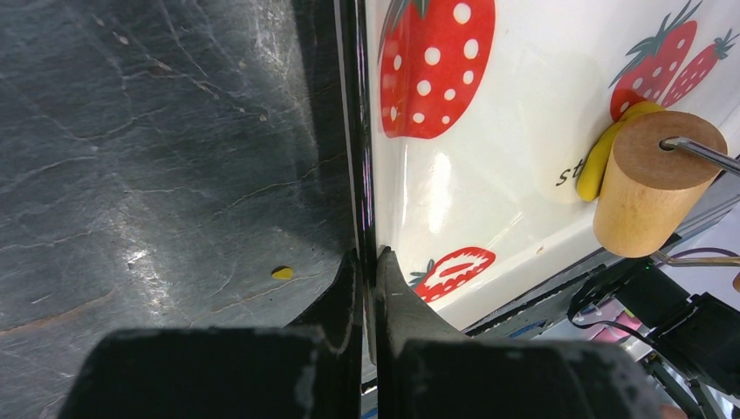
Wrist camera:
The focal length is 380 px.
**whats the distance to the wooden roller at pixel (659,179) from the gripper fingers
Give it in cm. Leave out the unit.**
13.0

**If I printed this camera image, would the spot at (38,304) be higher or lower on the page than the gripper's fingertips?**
lower

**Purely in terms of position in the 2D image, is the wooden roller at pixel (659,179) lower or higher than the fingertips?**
higher

